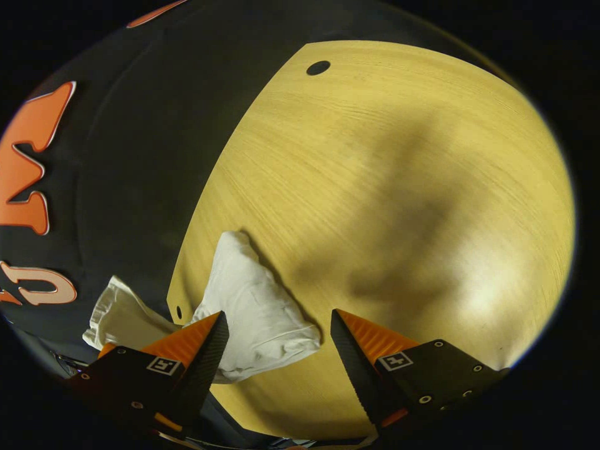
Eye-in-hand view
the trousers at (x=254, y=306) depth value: 22.4cm
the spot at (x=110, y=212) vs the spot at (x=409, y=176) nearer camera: the spot at (x=409, y=176)
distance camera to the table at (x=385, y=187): 19.0cm
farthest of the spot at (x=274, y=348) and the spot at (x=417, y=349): the spot at (x=274, y=348)
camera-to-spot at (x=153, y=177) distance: 34.5cm
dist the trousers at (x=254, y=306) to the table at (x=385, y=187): 21.7cm
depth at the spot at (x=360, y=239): 20.1cm
